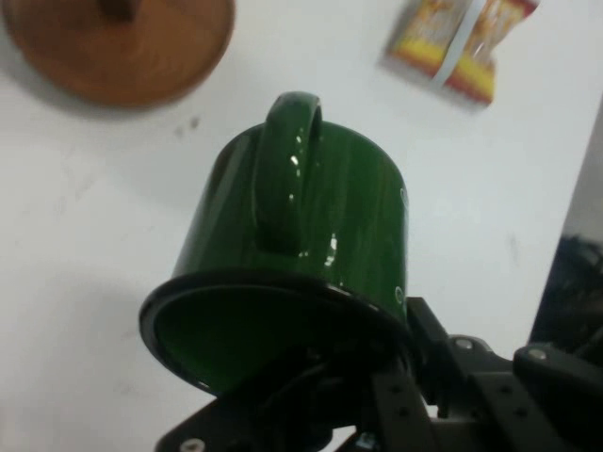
additional distance point [447, 45] beyond the handle at [287, 169]: 0.279 metres
sensor-to-packet at [462, 42] distance: 0.405 metres
3D dist the handle at [287, 169] to the packet at [462, 42]: 0.321 metres
depth reading for point [542, 97]: 0.452 metres
